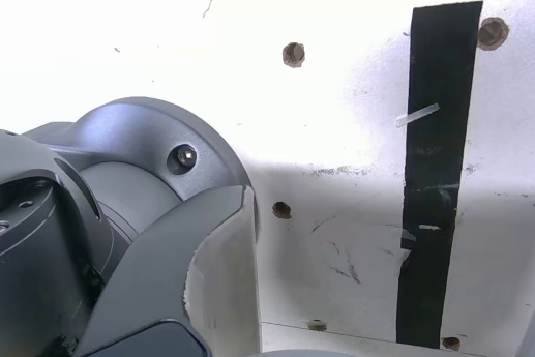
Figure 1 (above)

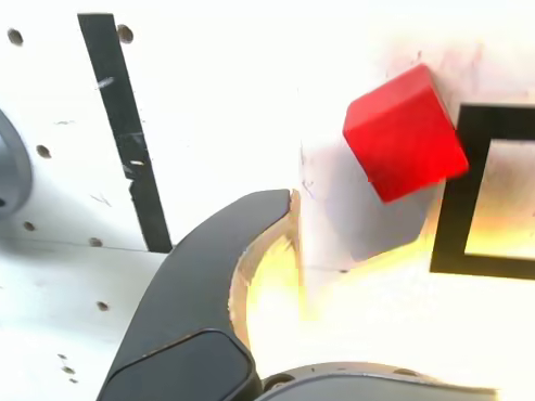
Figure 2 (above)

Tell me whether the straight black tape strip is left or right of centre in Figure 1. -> right
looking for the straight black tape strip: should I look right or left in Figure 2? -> left
